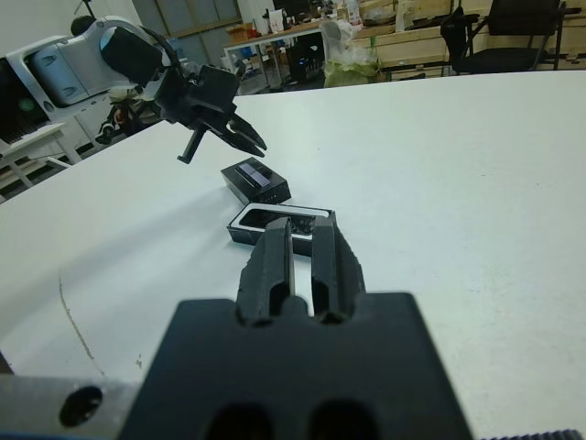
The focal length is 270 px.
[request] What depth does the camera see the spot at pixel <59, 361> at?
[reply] The spot at pixel <59, 361> sits about 22.3 cm away.
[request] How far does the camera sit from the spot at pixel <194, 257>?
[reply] I'd say 29.2 cm.
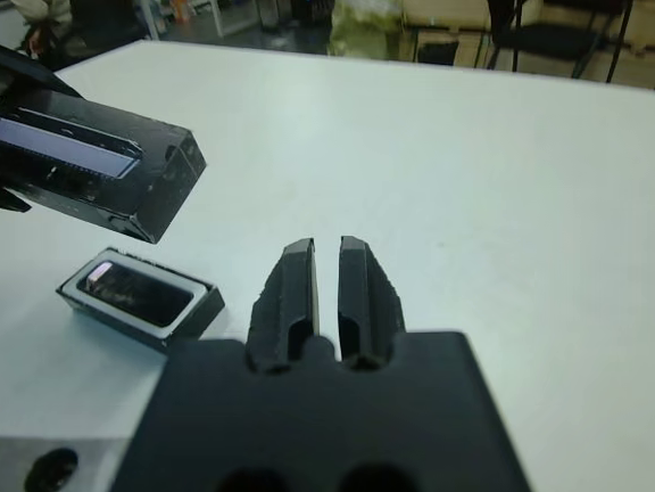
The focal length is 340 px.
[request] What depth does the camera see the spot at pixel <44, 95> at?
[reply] The spot at pixel <44, 95> sits about 19.2 cm away.
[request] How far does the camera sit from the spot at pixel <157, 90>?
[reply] I'd say 57.7 cm.
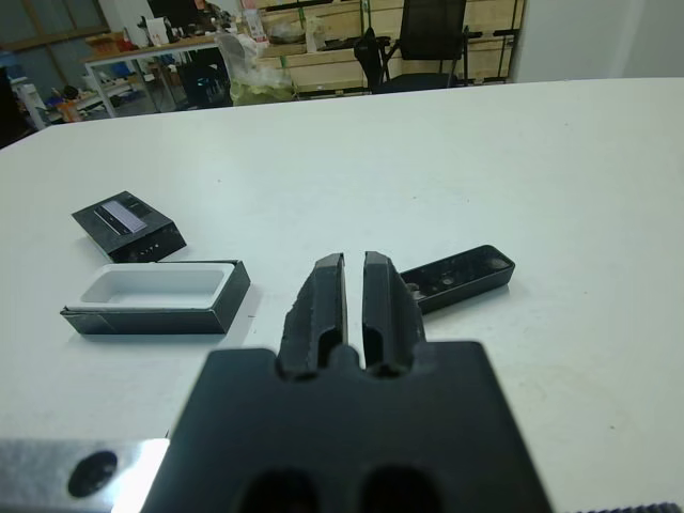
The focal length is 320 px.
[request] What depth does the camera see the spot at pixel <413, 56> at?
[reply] The spot at pixel <413, 56> sits about 216.6 cm away.
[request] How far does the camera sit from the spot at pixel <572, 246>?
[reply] I'd say 22.7 cm.
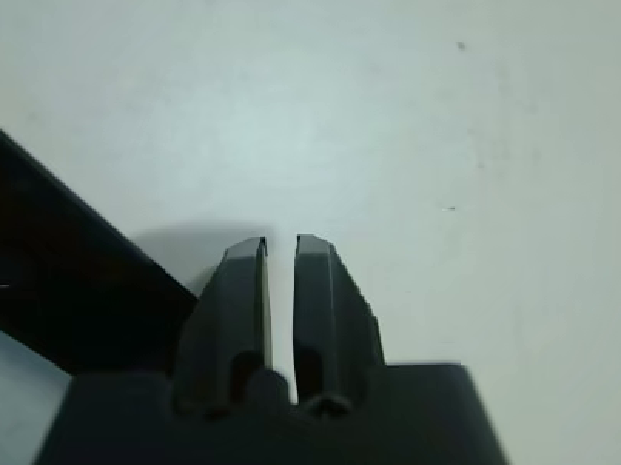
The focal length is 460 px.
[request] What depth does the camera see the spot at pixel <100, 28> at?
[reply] The spot at pixel <100, 28> sits about 9.5 cm away.
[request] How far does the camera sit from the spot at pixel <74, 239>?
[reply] I'd say 9.4 cm.
